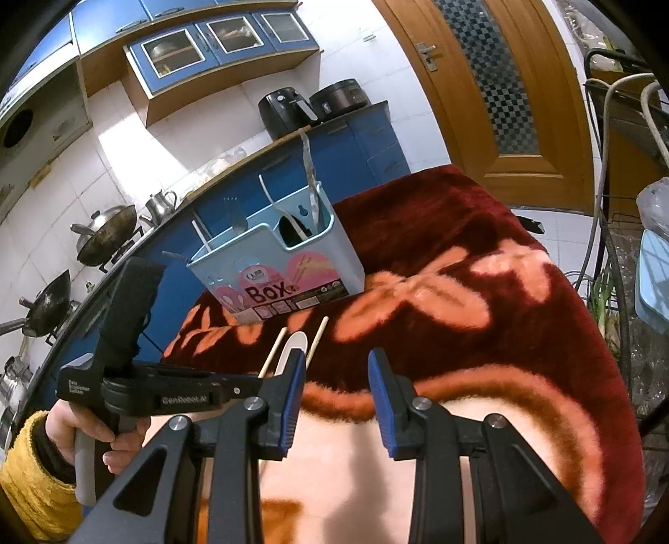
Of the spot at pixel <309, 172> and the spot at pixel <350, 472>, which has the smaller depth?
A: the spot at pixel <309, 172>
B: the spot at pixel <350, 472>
B

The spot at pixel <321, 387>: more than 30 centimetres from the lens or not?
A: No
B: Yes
A

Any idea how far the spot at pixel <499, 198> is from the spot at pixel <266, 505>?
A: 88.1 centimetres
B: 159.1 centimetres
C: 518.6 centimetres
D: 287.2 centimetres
B

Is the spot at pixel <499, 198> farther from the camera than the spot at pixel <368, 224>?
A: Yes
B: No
A

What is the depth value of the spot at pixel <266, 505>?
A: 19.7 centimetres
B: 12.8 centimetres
B

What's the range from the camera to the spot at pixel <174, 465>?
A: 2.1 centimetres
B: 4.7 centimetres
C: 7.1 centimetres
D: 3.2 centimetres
B

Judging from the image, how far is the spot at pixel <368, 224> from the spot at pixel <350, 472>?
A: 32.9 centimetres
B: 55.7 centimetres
A

